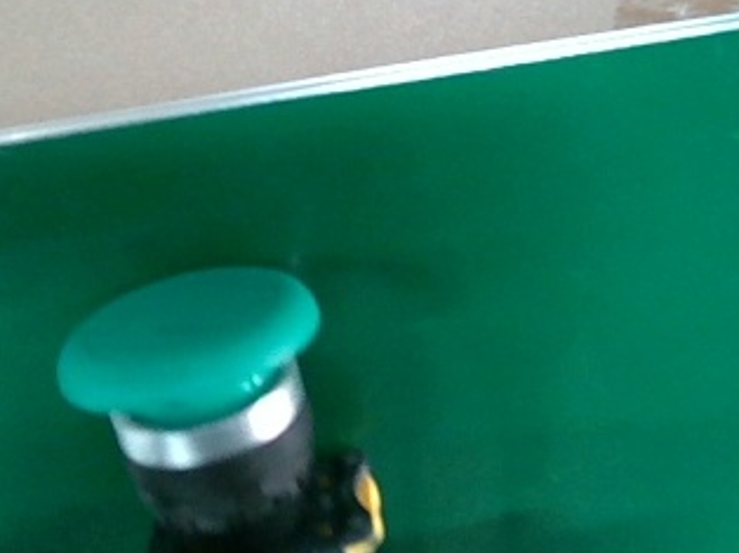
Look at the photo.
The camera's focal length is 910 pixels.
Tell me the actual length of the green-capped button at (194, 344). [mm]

42 millimeters

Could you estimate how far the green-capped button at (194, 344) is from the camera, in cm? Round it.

14 centimeters

